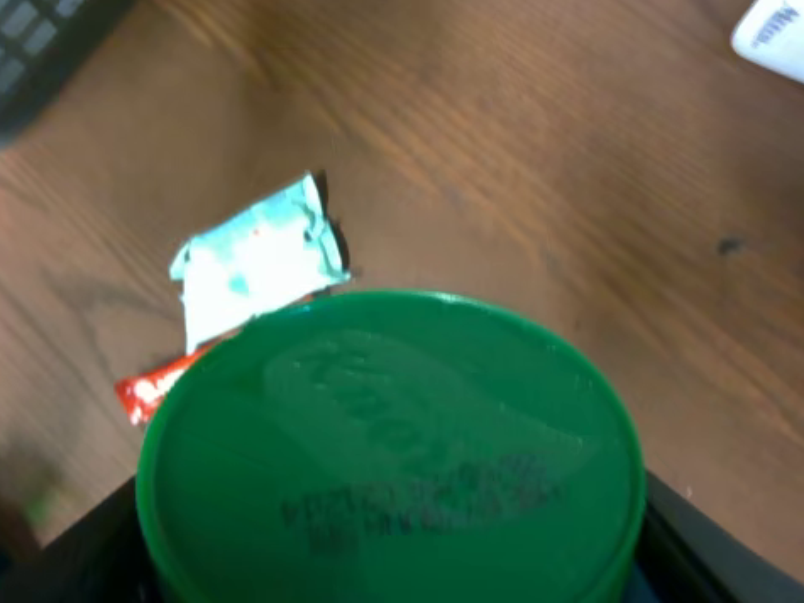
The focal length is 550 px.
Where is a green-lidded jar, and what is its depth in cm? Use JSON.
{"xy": [390, 461], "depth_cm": 6.8}
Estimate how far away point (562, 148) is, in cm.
38.8
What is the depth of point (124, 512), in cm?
7.1
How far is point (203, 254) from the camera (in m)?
0.367
